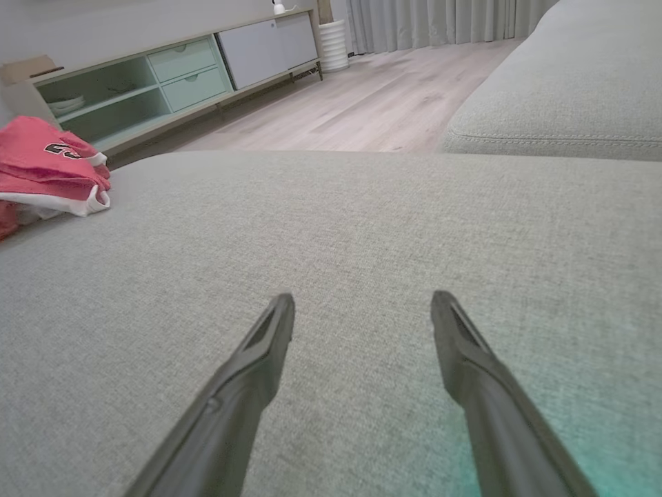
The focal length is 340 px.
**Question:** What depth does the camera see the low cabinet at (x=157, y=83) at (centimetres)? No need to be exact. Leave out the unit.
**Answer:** 189

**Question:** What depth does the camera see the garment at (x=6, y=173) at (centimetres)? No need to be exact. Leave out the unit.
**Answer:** 34

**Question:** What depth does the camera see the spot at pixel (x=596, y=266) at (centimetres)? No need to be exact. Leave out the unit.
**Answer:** 13

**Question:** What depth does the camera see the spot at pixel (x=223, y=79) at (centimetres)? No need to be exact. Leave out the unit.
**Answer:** 219

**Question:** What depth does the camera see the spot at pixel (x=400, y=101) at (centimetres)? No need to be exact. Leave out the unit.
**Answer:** 190

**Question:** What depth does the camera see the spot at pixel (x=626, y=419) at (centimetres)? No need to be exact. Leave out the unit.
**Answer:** 8

